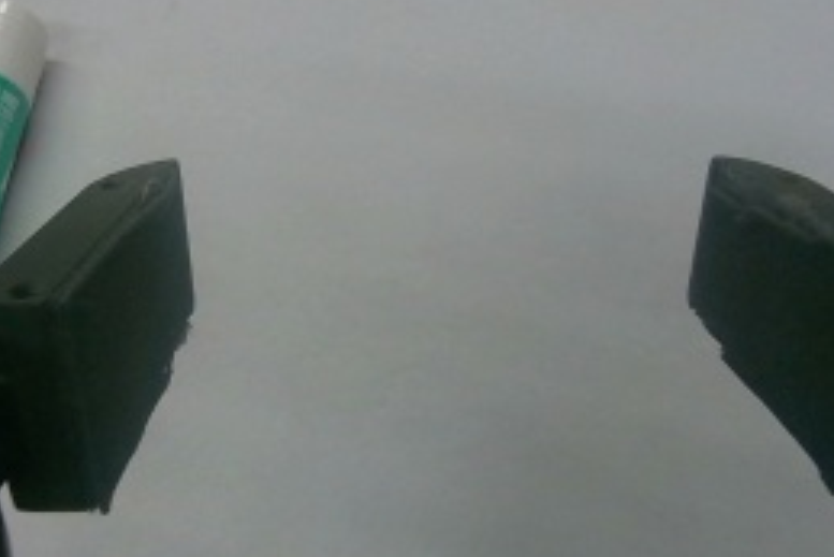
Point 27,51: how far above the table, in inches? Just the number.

0.6

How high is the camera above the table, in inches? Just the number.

5.7

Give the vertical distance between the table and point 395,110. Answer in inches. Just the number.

0.0

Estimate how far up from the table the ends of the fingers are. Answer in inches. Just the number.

1.8

